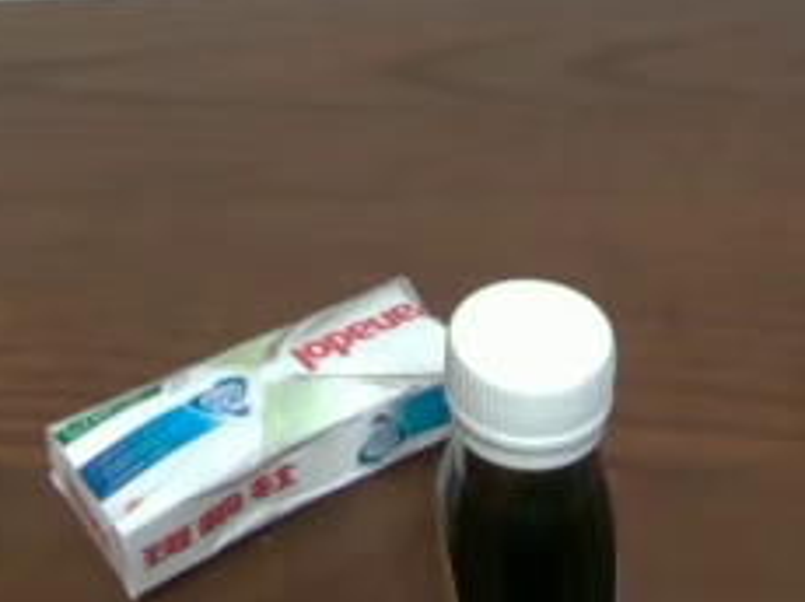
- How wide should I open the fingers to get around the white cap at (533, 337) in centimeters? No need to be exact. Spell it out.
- Three centimetres
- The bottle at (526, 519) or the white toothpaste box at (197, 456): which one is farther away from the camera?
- The white toothpaste box
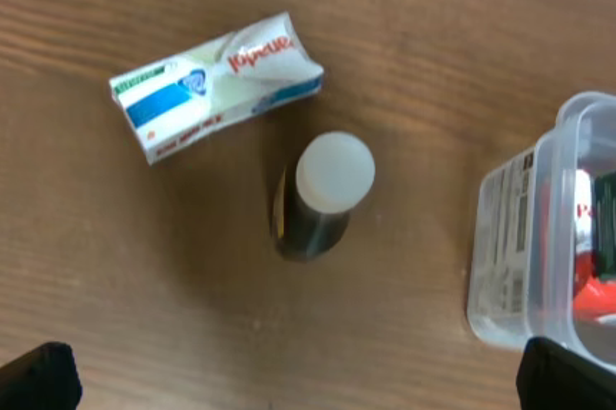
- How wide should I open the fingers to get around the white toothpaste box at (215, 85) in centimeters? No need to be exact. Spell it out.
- Five centimetres
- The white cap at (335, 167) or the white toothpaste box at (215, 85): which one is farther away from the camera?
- The white toothpaste box
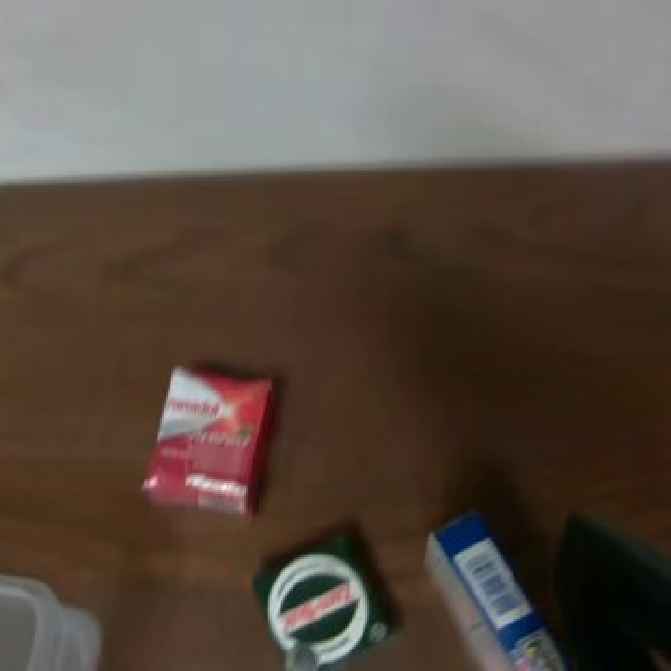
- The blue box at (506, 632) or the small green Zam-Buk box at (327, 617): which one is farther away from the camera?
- The small green Zam-Buk box
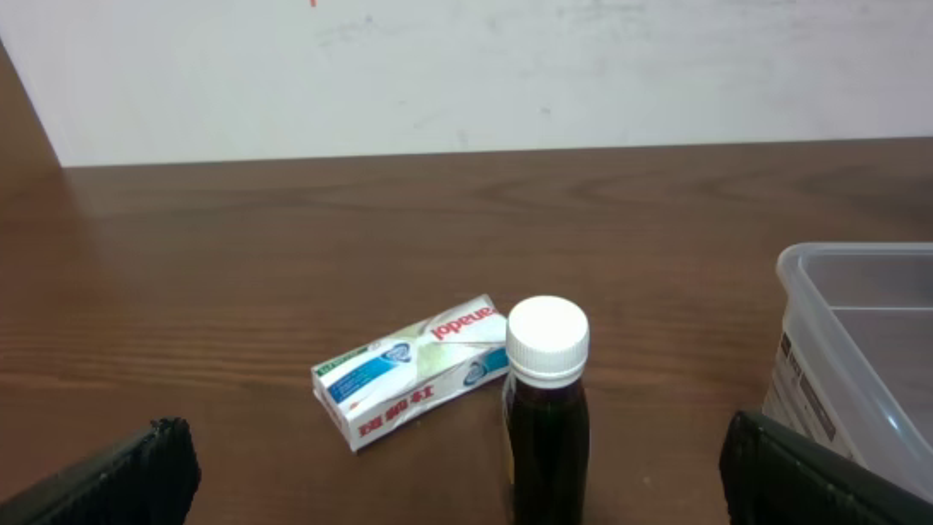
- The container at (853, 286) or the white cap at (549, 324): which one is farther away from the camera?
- The container
